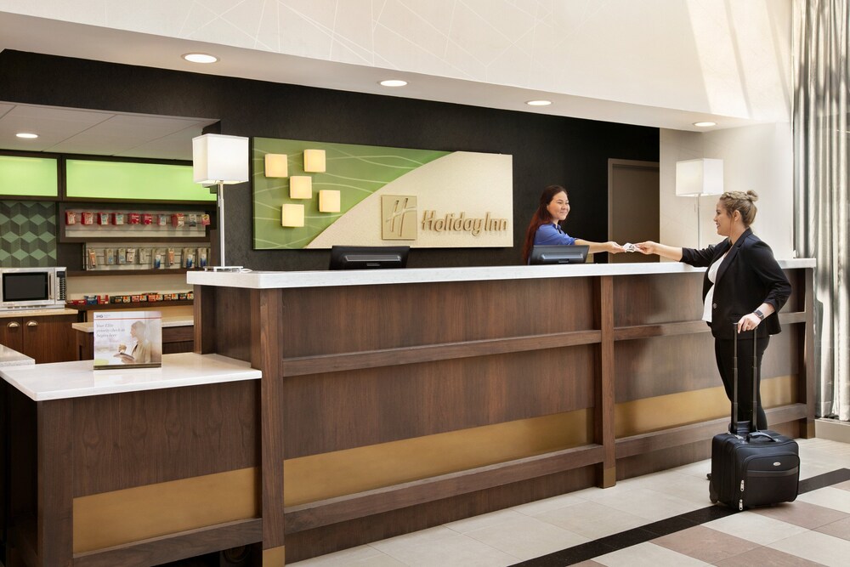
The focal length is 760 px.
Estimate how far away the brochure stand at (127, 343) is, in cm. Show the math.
Endpoints: (93, 340), (162, 340)
Actual span ≈ 30.0 cm
Apparent span = 162 - 93 = 69 px
Distance = focal length · actual span / apparent span = 760 · 30.0 / 69 = 330.4 cm
